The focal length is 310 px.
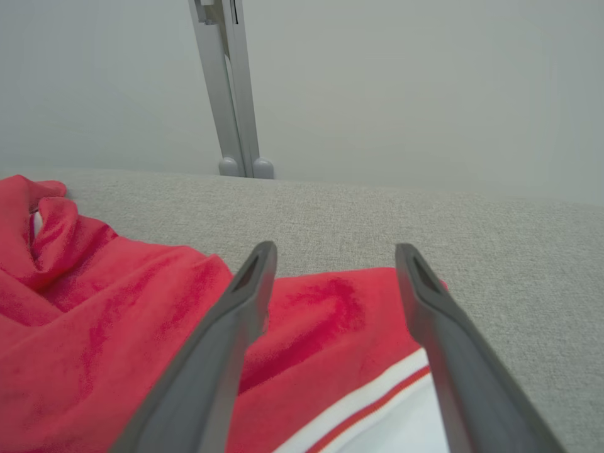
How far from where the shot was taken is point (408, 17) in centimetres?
43.8

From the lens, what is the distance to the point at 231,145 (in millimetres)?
610

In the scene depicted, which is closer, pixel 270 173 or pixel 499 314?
pixel 499 314

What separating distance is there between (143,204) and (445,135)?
0.498 meters

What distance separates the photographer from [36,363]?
121 mm

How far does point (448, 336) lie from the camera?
2.80 inches

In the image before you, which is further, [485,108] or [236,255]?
[485,108]

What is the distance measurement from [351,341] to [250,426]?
52 mm

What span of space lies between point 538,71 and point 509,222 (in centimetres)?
36.3

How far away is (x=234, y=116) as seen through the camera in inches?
22.56

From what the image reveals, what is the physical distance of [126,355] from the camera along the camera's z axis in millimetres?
128

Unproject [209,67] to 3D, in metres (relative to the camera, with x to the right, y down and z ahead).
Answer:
(-0.152, -0.263, 0.520)

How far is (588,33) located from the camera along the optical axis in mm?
415

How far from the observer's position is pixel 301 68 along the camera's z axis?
0.502 metres

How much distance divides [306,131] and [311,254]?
393 mm

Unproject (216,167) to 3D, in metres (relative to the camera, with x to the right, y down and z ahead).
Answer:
(-0.171, -0.119, 0.640)

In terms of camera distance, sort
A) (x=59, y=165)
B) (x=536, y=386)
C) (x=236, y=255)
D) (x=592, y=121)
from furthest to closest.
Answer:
(x=59, y=165) → (x=592, y=121) → (x=236, y=255) → (x=536, y=386)

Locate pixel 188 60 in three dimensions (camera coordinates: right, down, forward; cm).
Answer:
(-18.4, -27.2, 51.5)

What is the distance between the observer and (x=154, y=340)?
0.134 meters

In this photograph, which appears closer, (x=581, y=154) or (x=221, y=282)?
(x=221, y=282)

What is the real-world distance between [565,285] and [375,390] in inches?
6.98

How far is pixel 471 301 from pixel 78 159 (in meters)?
0.763

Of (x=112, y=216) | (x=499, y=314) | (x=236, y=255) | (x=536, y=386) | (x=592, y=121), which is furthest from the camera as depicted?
(x=592, y=121)
